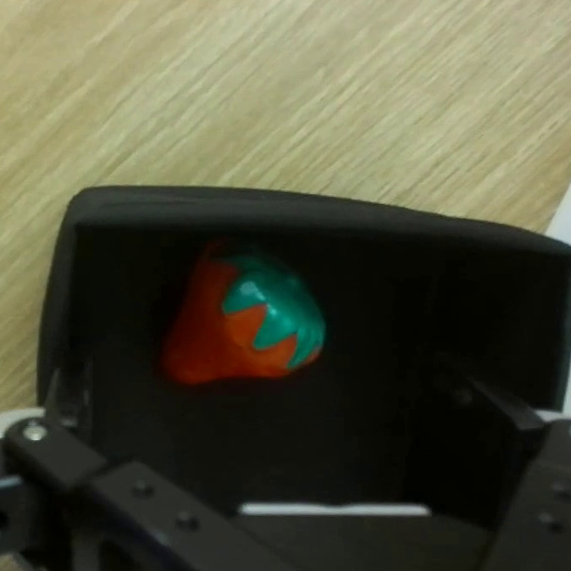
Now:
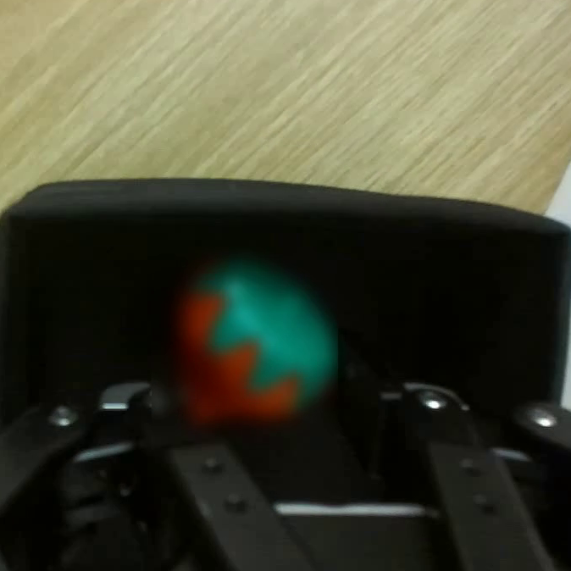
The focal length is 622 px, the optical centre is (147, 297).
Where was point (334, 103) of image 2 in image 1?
[350, 119]
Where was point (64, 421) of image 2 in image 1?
on the gripper
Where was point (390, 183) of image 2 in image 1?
[401, 193]
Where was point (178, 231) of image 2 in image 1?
[204, 237]
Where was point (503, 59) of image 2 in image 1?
[509, 80]
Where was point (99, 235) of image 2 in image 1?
[131, 239]
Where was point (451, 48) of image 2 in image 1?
[461, 69]
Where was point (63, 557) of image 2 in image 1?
on the gripper
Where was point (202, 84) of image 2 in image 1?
[228, 98]
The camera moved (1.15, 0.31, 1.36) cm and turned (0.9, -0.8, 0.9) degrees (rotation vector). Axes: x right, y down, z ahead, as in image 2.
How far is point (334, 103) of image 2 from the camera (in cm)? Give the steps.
In image 1: (350, 119)
Lens distortion: small
Without the rotation = (350, 119) rotated by (-0.9, 0.8, -0.9) degrees = (356, 125)
Parallax in x = 356 - 334 = 22 px
Pixels from centre = 356 - 147 = 209 px
Depth = (focal length * move right - pixels from centre * move ahead) / parallax = (622 * 1.15 - 209 * 1.36) / 22 = (715.3 - 284.24) / 22 = 431.06 / 22 = 19.6 cm
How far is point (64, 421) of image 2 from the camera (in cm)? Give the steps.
In image 1: it moves with the camera, so can't triangulate
Estimated depth ≈ 11.6 cm
